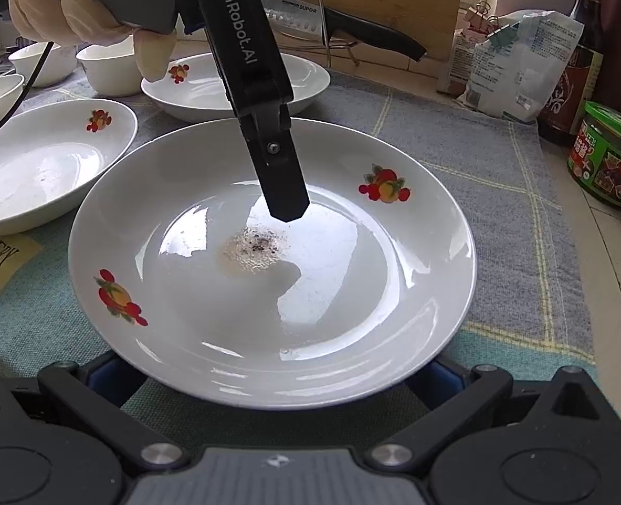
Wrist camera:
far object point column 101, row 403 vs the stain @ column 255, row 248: The stain @ column 255, row 248
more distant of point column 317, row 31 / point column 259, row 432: Point column 317, row 31
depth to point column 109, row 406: 66 millimetres
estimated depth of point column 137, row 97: 371 millimetres
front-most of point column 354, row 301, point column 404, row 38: Point column 354, row 301
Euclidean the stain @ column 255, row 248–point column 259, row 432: 82 millimetres
